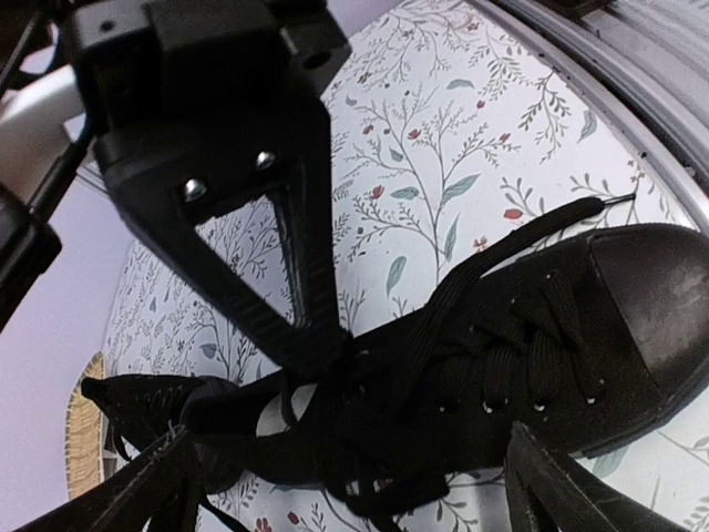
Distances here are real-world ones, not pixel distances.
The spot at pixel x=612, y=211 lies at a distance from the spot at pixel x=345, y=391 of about 153 millimetres.
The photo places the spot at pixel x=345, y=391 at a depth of 132 millimetres.
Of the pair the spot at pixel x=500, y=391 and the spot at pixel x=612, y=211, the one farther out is the spot at pixel x=612, y=211.
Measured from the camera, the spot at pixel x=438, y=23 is 343 millimetres away.
